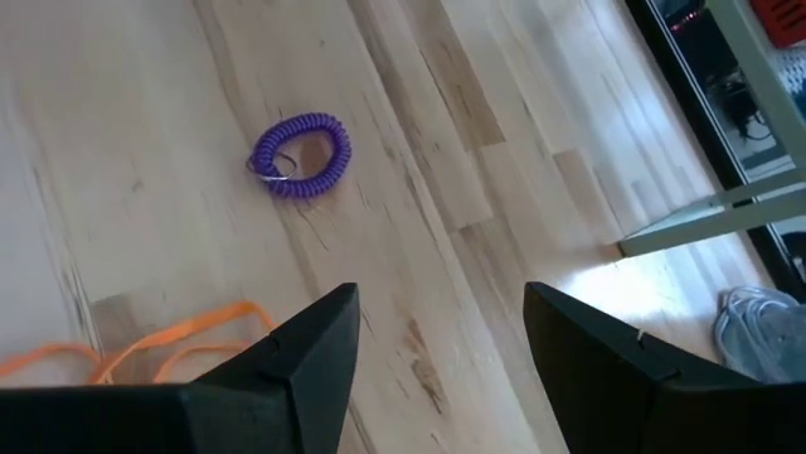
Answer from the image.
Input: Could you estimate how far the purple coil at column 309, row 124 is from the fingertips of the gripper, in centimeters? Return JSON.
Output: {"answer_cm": 14.7}
